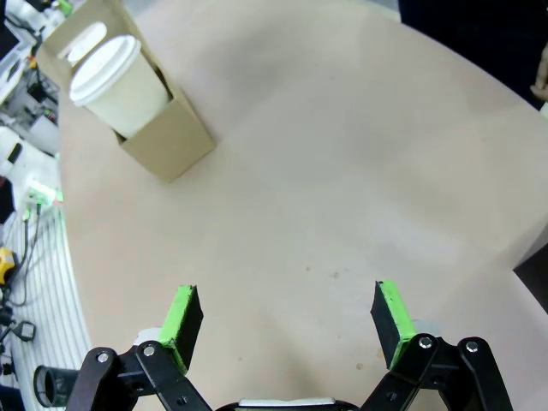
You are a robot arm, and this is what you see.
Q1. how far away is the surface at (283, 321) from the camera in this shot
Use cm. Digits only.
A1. 26.9

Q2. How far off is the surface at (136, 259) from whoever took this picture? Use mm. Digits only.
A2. 353

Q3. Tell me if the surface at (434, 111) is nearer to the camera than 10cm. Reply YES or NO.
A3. NO

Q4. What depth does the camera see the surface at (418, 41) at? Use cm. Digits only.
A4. 35.4

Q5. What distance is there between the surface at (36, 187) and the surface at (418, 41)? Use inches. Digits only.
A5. 35.1

